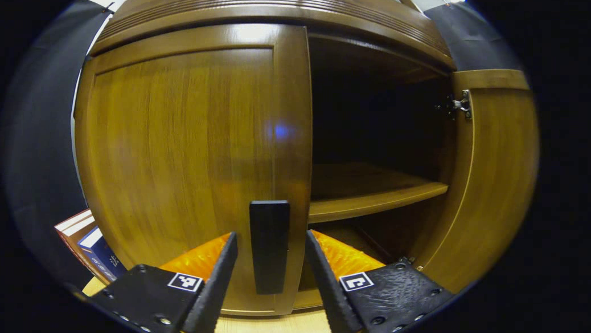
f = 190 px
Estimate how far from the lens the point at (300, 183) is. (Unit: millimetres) Its depth is about 127 millimetres.
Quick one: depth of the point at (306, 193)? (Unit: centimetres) 12.9 centimetres, roughly.
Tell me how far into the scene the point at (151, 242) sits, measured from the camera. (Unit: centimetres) The camera is 12.0 centimetres from the point at (151, 242).
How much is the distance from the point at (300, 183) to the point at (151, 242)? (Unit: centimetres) Somewhere around 15.7 centimetres.
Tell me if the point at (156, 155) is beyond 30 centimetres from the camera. no
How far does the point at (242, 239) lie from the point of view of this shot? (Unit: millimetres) Its depth is about 132 millimetres.
